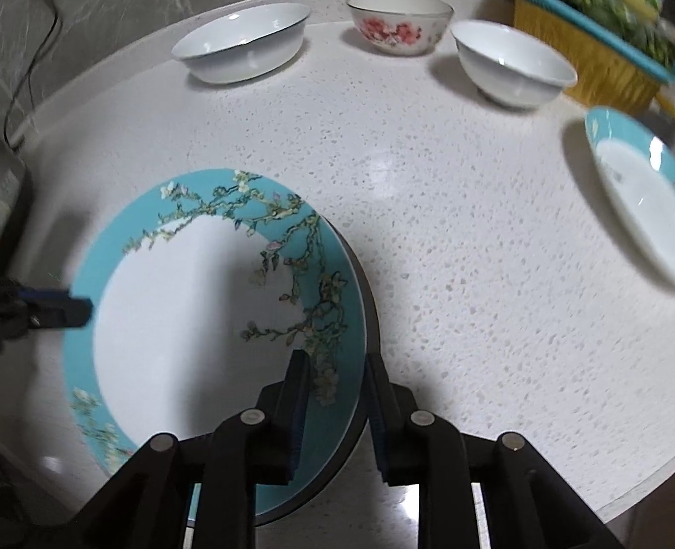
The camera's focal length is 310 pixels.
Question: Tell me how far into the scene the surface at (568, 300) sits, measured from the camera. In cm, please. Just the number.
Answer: 14.2

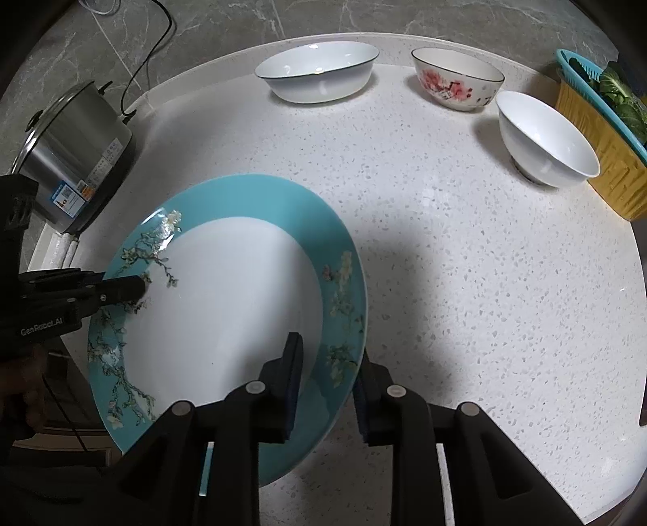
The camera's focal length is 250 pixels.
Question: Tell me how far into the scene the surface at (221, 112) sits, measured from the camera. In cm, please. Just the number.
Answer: 27.5

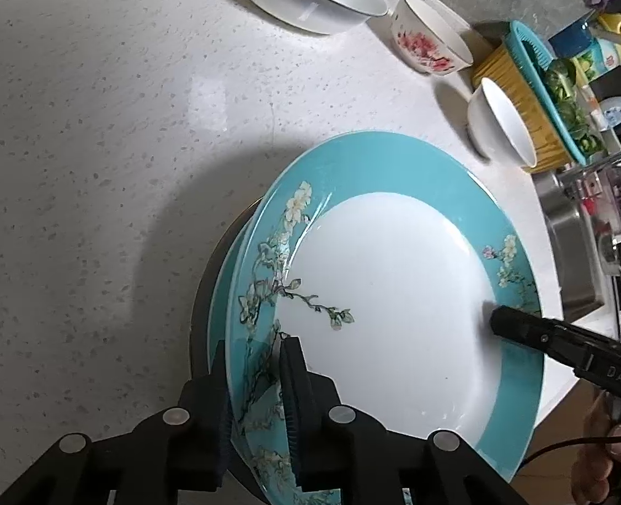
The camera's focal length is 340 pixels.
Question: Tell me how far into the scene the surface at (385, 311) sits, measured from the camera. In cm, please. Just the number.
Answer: 17.9

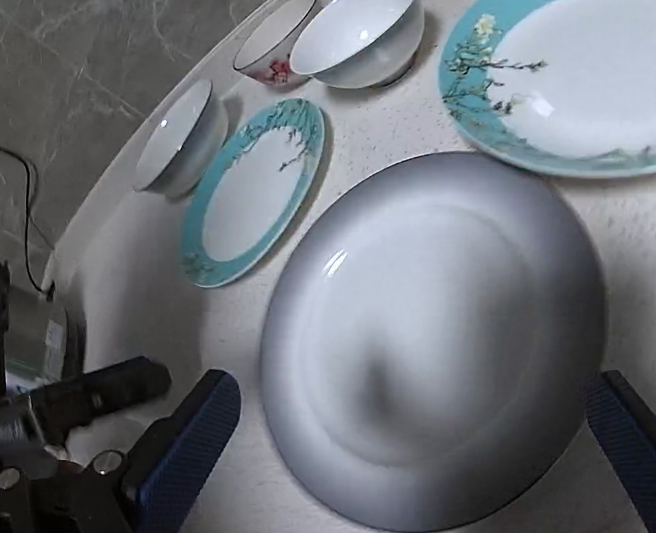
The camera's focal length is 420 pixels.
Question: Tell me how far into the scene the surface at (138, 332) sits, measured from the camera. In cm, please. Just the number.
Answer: 42.0

